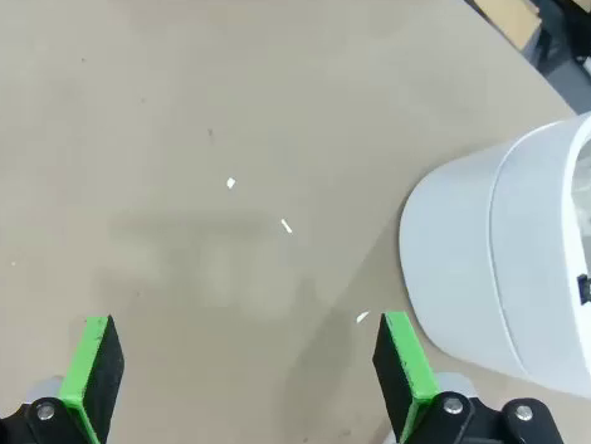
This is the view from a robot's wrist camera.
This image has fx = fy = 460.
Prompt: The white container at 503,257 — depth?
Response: The white container at 503,257 sits about 17.8 centimeters away.

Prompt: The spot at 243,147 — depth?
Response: The spot at 243,147 sits about 25.3 centimeters away.

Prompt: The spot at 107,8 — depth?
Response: The spot at 107,8 sits about 23.8 centimeters away.

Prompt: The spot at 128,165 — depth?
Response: The spot at 128,165 sits about 23.6 centimeters away.

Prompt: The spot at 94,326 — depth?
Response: The spot at 94,326 sits about 12.2 centimeters away.

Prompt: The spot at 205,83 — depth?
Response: The spot at 205,83 sits about 25.0 centimeters away.

